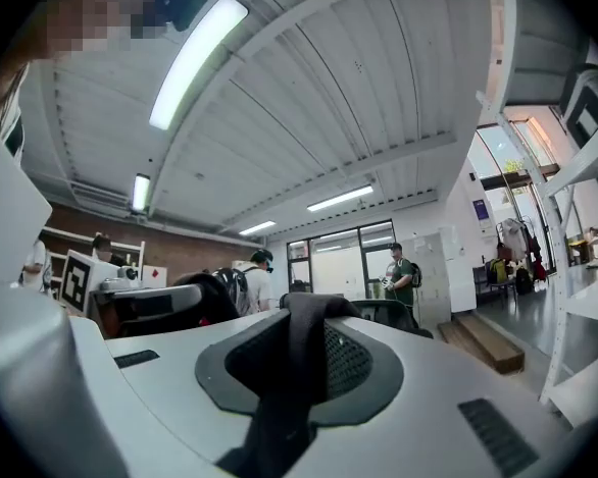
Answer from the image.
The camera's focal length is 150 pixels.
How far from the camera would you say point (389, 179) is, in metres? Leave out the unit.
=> 2.667
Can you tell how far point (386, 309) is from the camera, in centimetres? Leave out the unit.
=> 60.9
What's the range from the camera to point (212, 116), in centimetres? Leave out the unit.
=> 132.3
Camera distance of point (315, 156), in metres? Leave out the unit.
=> 2.108
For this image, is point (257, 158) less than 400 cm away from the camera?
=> Yep
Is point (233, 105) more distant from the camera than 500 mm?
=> Yep
